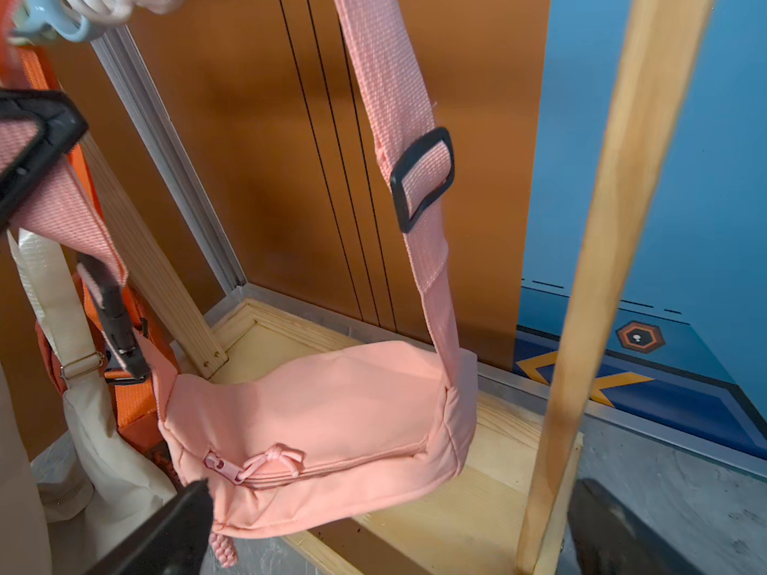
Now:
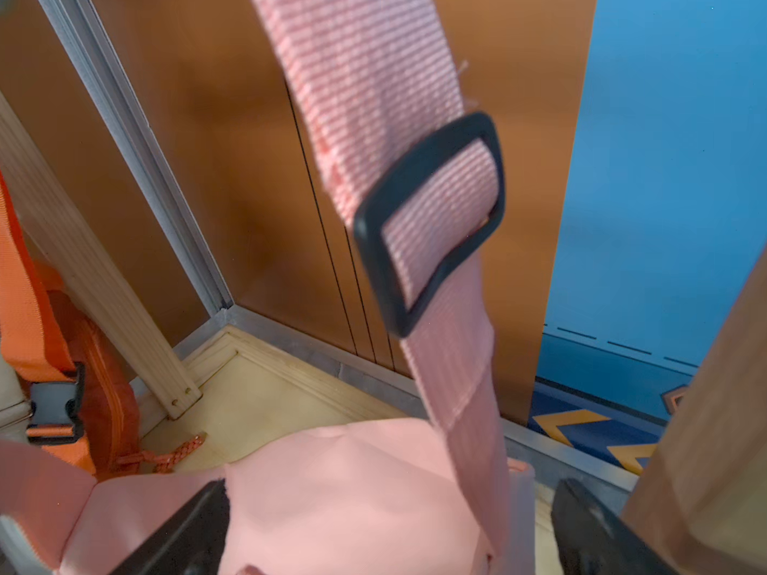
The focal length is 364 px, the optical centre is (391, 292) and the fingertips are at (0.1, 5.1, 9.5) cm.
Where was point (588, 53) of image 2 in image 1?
[545, 50]
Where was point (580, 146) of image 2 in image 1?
[543, 130]
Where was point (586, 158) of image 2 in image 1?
[547, 139]
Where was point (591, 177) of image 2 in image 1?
[552, 155]
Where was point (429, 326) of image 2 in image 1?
[416, 233]
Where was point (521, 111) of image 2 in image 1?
[495, 104]
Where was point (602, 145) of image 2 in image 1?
[559, 128]
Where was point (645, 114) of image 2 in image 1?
[590, 102]
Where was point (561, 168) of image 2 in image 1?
[528, 149]
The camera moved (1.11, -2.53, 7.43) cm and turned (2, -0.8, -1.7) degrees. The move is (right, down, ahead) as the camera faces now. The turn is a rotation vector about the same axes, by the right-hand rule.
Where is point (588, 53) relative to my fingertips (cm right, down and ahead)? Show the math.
Same point in image 1: (545, 50)
Lens distortion: small
Without the rotation = (545, 50) rotated by (-2, 0.8, 1.7) degrees = (554, 71)
Shift in x = 554 - 588 = -34 px
Pixels from centre = 554 - 391 = 163 px
Depth = (focal length * move right - pixels from centre * move ahead) / shift = (364 * 1.11 - 163 * 7.43) / (-34) = (404.04 - 1211.09) / (-34) = -807.05 / (-34) = 23.7 cm
Right of the camera ~ 12.9 cm
Down from the camera ~ -14.5 cm
From the fingertips = (right, down, depth) - fingertips = (12.9, -14.5, 23.7) - (0.1, 5.1, 9.5) = (12.8, -19.6, 14.2) cm
Between the fingers? no
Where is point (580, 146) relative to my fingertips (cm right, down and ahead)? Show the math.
Same point in image 1: (543, 130)
Lens distortion: small
Without the rotation = (543, 130) rotated by (-2, 0.8, 1.7) degrees = (551, 149)
Shift in x = 551 - 580 = -29 px
Pixels from centre = 551 - 391 = 160 px
Depth = (focal length * move right - pixels from centre * move ahead) / shift = (364 * 1.11 - 160 * 7.43) / (-29) = (404.04 - 1188.8) / (-29) = -784.76 / (-29) = 27.1 cm
Right of the camera ~ 14.1 cm
Down from the camera ~ -10.2 cm
From the fingertips = (right, down, depth) - fingertips = (14.1, -10.2, 27.1) - (0.1, 5.1, 9.5) = (14.0, -15.3, 17.6) cm
Between the fingers? no
